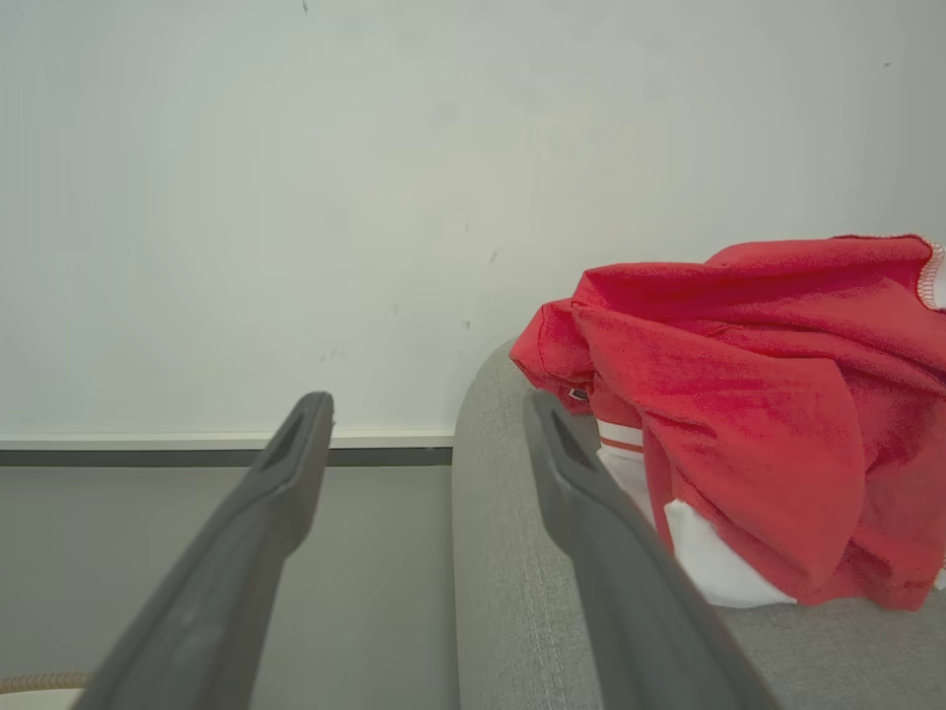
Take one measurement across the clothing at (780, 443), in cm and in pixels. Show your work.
Actual size ≈ 16.2 cm
Edge pixels: (775, 241), (784, 603)
Size in the image = √((784 - 775)² + (603 - 241)²) = 362 px
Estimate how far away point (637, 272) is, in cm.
23.5
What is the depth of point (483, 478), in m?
0.360
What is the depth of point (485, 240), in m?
0.528
